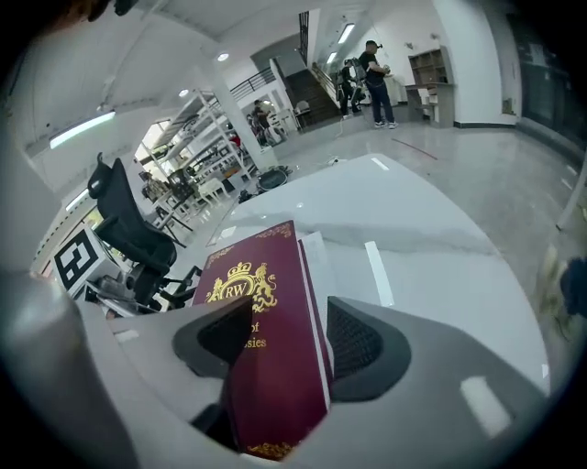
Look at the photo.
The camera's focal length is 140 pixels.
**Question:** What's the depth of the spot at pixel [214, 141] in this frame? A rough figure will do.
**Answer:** 2.1 meters from the camera.

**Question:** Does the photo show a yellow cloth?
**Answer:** No

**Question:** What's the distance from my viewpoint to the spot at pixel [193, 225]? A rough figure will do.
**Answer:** About 2.2 meters from the camera.

